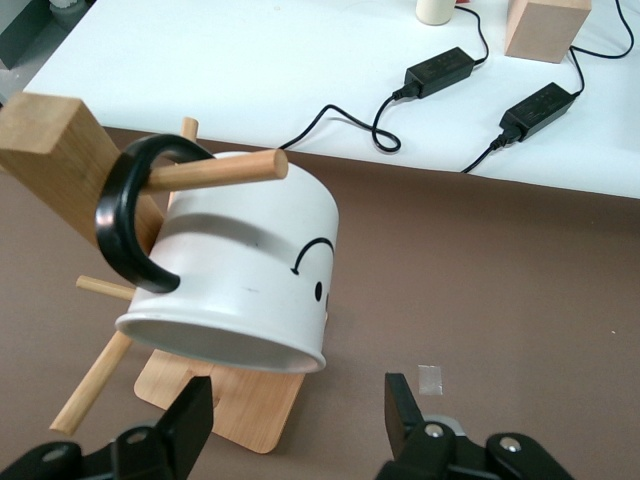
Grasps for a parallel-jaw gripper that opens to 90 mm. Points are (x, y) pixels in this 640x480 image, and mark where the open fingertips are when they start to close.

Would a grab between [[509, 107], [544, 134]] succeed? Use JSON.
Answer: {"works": true}

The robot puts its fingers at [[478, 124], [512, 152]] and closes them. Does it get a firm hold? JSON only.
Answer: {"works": false, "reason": "off_balance"}

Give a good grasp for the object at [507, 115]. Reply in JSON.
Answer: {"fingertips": [[514, 101], [545, 136]]}

